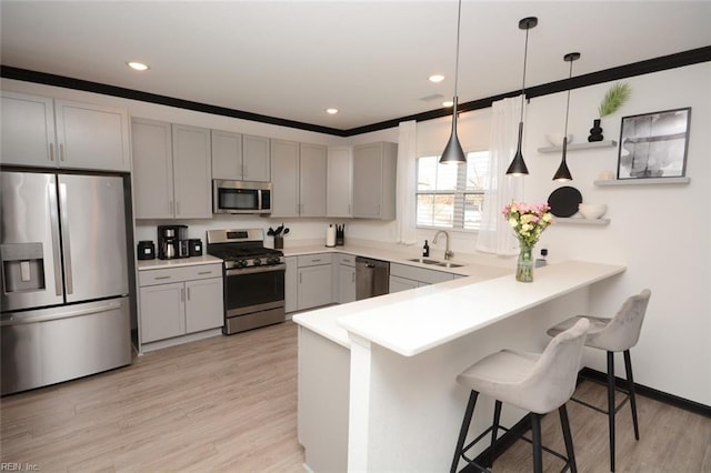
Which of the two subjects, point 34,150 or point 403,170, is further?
point 403,170

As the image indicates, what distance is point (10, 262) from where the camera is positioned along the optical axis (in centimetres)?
266

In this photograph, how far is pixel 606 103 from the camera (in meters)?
2.94

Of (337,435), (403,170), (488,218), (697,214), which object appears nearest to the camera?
(337,435)

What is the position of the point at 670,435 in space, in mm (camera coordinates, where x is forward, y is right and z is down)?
(2387, 2172, 1375)

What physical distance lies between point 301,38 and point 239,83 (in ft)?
4.03

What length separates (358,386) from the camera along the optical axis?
4.79 feet

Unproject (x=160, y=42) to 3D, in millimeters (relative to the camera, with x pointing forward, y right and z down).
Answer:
(2514, -1416, -1408)

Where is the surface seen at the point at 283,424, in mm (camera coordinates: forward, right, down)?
(2434, -504, 1324)

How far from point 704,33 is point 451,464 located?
125 inches

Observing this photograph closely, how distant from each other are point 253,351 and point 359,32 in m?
3.07

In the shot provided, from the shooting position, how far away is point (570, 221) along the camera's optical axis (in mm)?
3137

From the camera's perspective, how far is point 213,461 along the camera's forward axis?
2.08 m

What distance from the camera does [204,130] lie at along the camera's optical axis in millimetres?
3943

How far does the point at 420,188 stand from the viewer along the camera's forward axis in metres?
4.56

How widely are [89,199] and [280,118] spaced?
8.44 feet

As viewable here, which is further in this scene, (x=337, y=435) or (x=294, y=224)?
(x=294, y=224)

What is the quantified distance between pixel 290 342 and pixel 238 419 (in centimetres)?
138

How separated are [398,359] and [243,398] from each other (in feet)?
5.90

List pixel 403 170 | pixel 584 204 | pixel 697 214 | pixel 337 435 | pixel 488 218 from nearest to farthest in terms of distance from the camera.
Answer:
pixel 337 435
pixel 697 214
pixel 584 204
pixel 488 218
pixel 403 170

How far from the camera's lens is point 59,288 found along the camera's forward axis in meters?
2.84

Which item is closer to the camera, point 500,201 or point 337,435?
point 337,435

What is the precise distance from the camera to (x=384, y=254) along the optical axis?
14.8 ft
